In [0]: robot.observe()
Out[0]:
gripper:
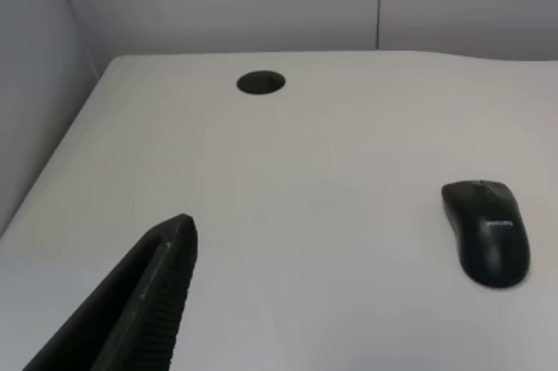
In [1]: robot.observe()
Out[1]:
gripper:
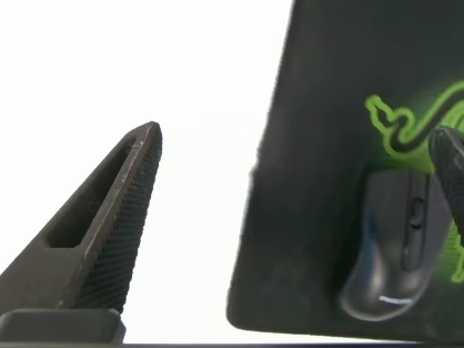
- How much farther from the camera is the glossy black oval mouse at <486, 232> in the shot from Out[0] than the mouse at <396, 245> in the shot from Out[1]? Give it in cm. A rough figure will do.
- 18 cm
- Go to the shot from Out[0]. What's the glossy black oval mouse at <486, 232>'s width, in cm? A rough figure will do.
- Approximately 5 cm
